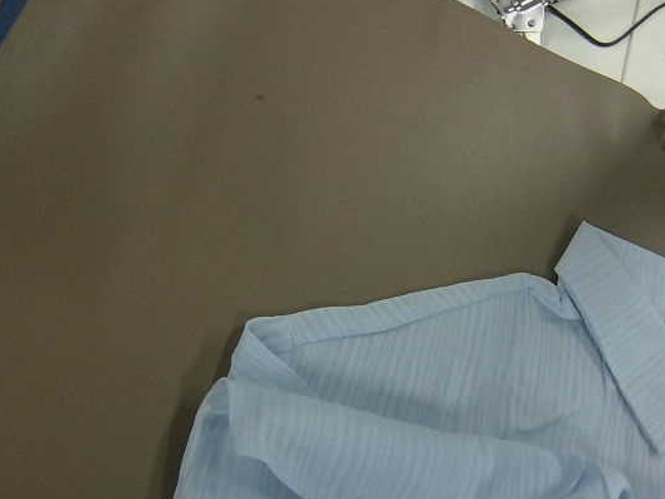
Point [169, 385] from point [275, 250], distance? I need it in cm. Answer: 8.0 centimetres
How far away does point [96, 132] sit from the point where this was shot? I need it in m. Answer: 0.279 metres
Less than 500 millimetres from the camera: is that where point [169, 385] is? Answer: Yes
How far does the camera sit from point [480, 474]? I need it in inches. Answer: 11.6 inches
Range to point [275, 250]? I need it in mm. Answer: 292 millimetres
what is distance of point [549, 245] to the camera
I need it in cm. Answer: 33.9 centimetres
